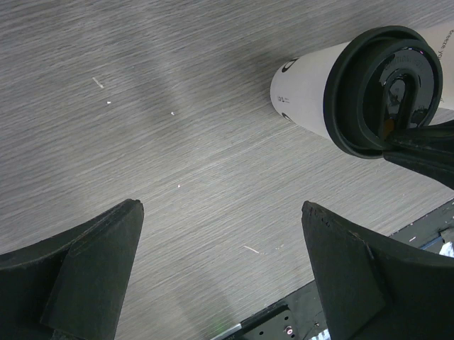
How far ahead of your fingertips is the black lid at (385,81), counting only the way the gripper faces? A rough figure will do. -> 0.07 m
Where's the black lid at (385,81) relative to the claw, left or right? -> right
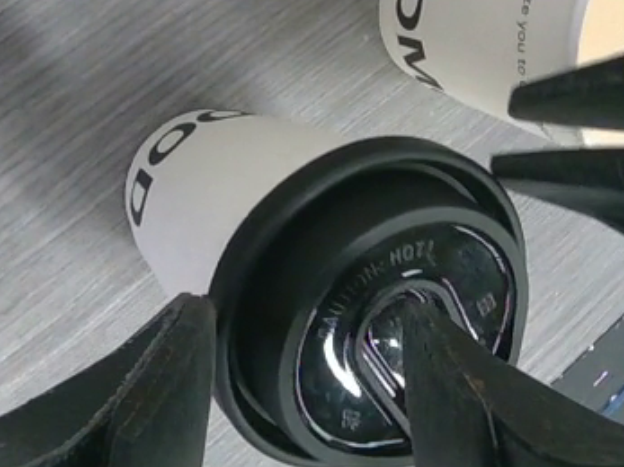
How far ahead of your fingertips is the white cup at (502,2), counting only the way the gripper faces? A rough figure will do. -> 0.10 m
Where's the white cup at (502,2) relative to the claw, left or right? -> right
